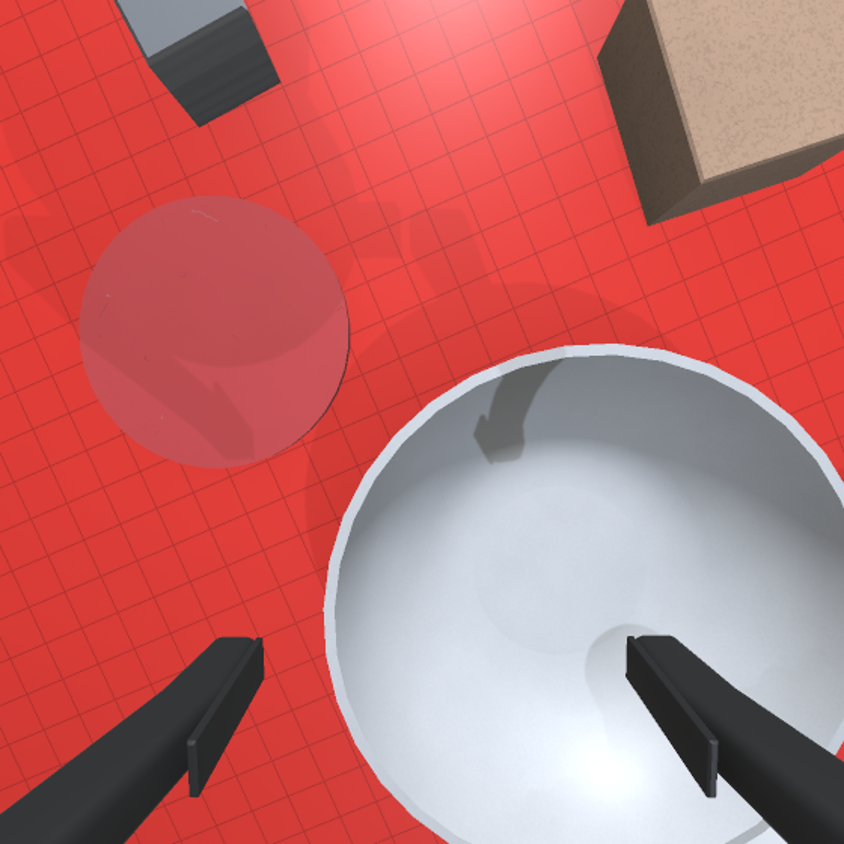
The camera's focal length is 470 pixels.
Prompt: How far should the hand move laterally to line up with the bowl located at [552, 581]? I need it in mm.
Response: right by 41 mm

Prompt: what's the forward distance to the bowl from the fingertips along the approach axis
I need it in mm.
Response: 67 mm

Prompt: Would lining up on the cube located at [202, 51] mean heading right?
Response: no

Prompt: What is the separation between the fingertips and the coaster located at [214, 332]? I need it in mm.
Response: 129 mm

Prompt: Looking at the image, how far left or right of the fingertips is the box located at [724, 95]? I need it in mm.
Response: right by 79 mm

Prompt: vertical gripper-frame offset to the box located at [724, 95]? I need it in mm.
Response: up by 137 mm

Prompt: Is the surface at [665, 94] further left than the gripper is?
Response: no

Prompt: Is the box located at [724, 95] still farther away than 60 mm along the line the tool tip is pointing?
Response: no

